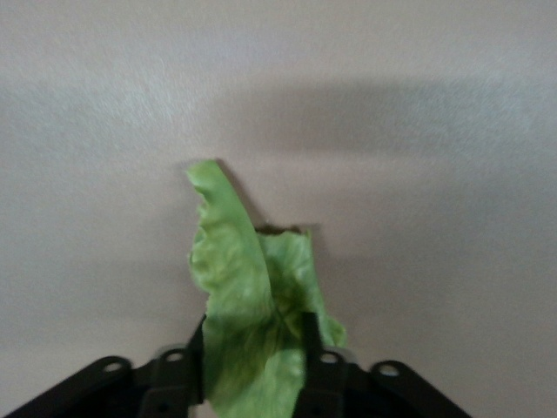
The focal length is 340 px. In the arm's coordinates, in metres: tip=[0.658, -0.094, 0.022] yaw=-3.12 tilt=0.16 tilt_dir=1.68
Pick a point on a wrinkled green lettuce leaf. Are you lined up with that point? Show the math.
Wrinkled green lettuce leaf: pixel (248, 305)
Spot straight below the gripper: (260, 340)
Gap right in the image ~ -0.003 m
Gap up in the image ~ 0.027 m
Image right, in the arm's axes = (cos(yaw), sin(yaw)) = (cos(-3.12), sin(-3.12)) = (-1.000, -0.022)
Image up, in the arm's axes = (-sin(yaw), cos(yaw)) = (0.022, -1.000)
Move = gap right * image right + gap up * image up = -0.003 * (-1.000, -0.022) + 0.027 * (0.022, -1.000) = (0.004, -0.027) m
Target = tip + move = (0.658, -0.094) + (0.004, -0.027) = (0.662, -0.121) m
Distance to move = sqrt(0.004**2 + (-0.027)**2) = 0.027 m
Lined up (within 0.02 m)? 0.027 >= 0.02, so no
